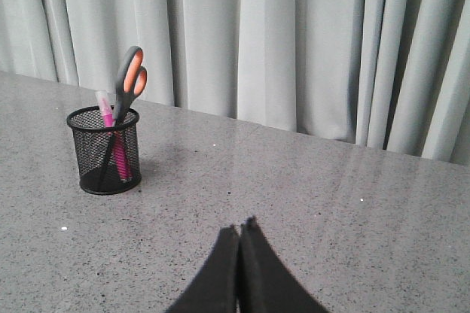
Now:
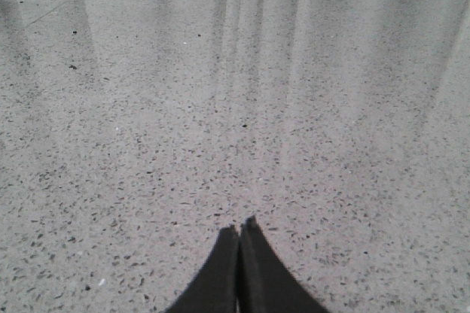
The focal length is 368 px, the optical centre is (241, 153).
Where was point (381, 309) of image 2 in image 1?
out of view
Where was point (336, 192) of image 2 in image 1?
out of view
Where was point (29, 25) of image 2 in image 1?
[199, 178]
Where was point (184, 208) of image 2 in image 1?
out of view
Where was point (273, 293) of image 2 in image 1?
on the gripper
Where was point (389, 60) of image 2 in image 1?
out of view
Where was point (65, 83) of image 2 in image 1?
hidden
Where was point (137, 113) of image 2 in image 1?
hidden
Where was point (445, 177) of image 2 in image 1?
out of view
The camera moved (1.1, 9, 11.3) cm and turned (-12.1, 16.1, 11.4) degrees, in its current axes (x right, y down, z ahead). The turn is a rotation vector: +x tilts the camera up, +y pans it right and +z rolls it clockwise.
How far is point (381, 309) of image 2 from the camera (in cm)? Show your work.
Match in image 1: out of view, so can't triangulate
Depth by eye ≈ 14.6 cm
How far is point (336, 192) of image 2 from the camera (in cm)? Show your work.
Match in image 1: out of view, so can't triangulate
Depth by eye ≈ 19.8 cm
